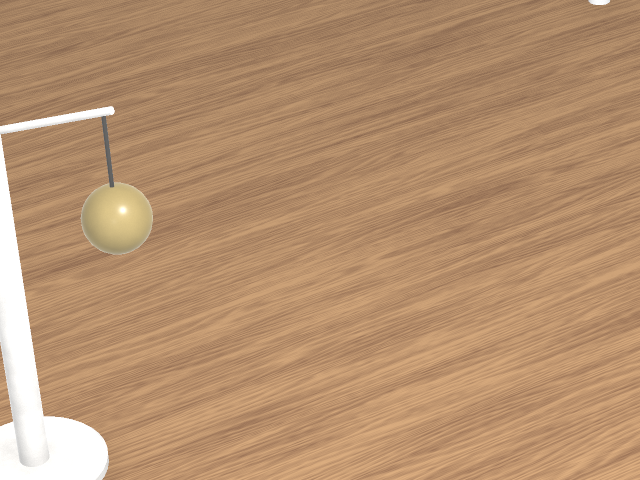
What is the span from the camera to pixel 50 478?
1693 mm

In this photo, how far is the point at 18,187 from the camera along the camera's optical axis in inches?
85.66

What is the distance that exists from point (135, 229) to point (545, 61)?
38.88 inches

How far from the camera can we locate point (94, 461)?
1711 mm

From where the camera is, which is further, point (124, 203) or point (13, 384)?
point (13, 384)

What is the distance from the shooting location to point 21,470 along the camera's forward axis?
170.5 cm

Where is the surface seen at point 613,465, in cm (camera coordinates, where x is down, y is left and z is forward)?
(19.6, -25.5, 169.2)

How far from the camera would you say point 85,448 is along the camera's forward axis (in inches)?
68.04

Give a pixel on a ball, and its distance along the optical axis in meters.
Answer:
(116, 218), 1.507 meters

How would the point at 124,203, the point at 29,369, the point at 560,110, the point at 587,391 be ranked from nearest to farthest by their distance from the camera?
1. the point at 124,203
2. the point at 29,369
3. the point at 587,391
4. the point at 560,110

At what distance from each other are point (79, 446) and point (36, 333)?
0.22 meters

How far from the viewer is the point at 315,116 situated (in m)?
2.29

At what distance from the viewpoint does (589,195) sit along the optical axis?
6.877 ft

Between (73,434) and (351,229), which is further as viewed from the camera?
(351,229)

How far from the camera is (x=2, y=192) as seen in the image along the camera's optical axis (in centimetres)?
157.1

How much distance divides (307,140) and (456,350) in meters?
0.46

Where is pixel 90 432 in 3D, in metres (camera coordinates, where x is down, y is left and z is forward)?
(0.173, 0.206, 1.748)

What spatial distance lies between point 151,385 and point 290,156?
1.504 feet
